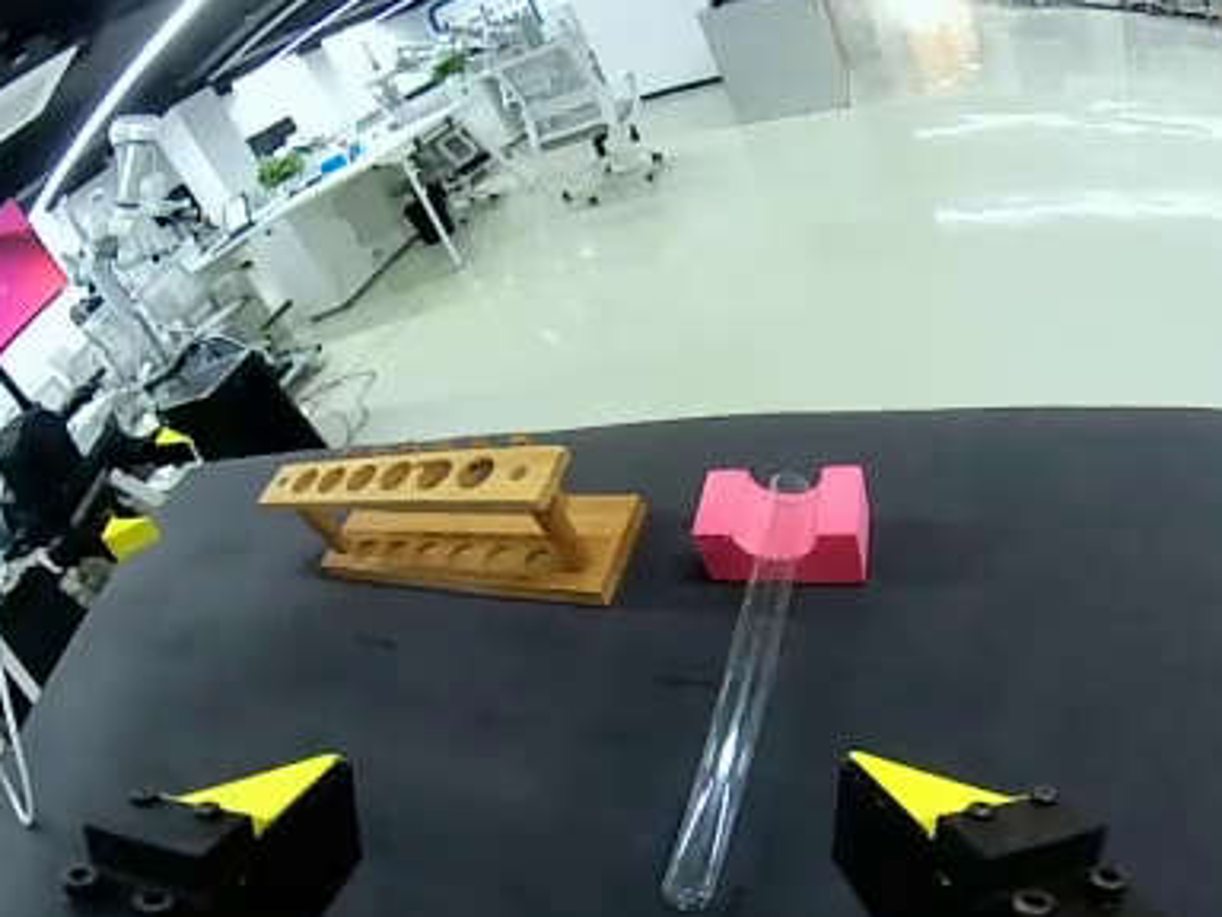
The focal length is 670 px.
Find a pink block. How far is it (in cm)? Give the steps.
Pixel: (825, 539)
Endpoints: (695, 523), (867, 523)
Span in the image = 867 − 695 = 172 px
Physical span ≈ 8.1 cm
Depth = focal length × physical span ÷ span in the image = 670 × 8.1 ÷ 172 = 31.6 cm
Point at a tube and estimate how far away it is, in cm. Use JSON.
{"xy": [698, 854], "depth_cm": 24.9}
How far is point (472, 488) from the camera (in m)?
0.339
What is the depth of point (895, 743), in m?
0.249
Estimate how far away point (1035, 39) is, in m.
3.023
